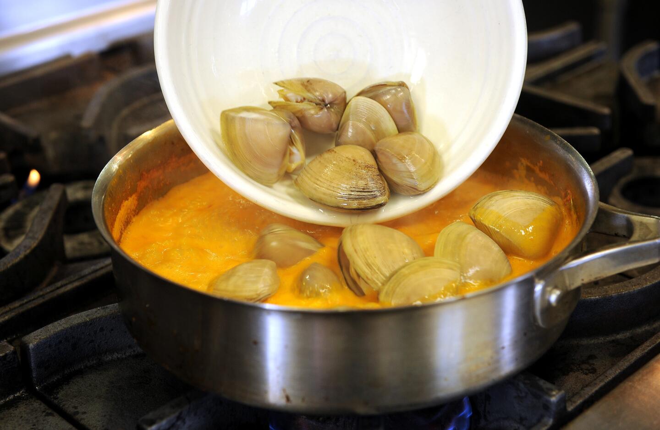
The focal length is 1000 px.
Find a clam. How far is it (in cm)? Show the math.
Location: (343, 179)
Edges: (299, 173), (388, 188)
Span in the image = sqrt((388 - 299)**2 + (188 - 173)**2) = 90 px
Actual span ~ 5.0 cm
Depth = focal length * actual span / span in the image = 1000 * 5.0 / 90 = 55.6 cm
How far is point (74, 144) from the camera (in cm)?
80.5
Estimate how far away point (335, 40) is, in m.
0.621
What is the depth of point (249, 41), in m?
0.616
